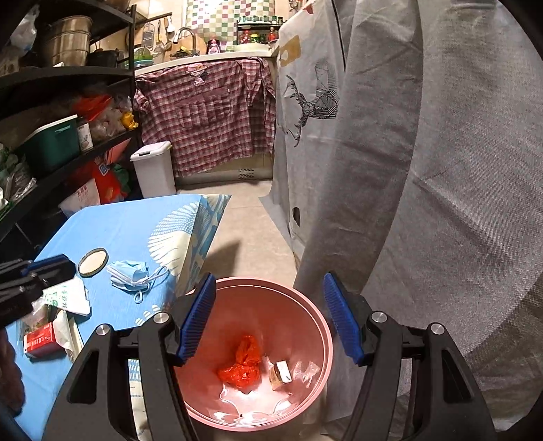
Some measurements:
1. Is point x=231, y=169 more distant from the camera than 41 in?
yes
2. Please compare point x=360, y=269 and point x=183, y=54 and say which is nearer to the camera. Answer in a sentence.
Out of point x=360, y=269 and point x=183, y=54, closest to the camera is point x=360, y=269.
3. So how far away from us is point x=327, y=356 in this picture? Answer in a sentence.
Point x=327, y=356 has a depth from the camera of 9.1 in.
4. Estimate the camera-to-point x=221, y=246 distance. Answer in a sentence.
The distance from the camera to point x=221, y=246 is 33.5 in.
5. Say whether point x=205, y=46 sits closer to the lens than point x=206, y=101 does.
no
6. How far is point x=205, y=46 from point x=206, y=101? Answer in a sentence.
The segment joining point x=205, y=46 and point x=206, y=101 has a length of 28.9 in.
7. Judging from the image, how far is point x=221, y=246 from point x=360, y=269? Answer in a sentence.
The distance from point x=221, y=246 to point x=360, y=269 is 25.6 in.
